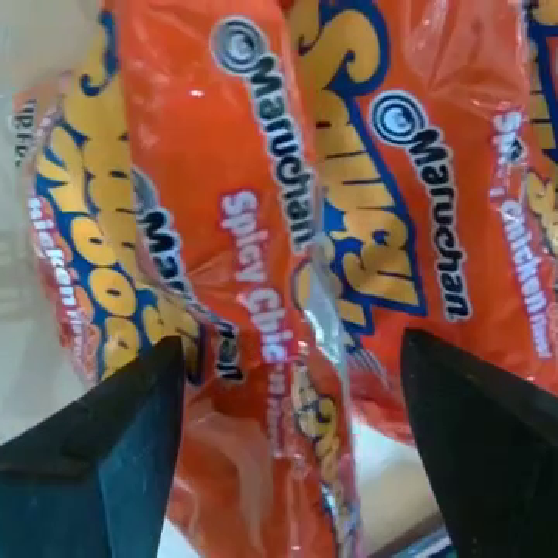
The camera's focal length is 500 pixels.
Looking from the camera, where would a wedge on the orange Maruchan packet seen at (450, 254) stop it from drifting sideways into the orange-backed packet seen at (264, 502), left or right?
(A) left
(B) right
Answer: A
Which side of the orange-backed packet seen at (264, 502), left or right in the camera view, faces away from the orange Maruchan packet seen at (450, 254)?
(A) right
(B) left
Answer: B
